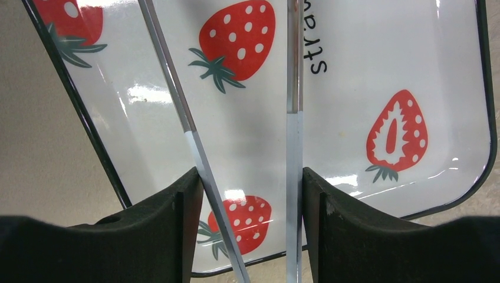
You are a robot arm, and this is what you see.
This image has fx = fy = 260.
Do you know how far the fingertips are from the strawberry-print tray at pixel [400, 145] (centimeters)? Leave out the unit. 11.8
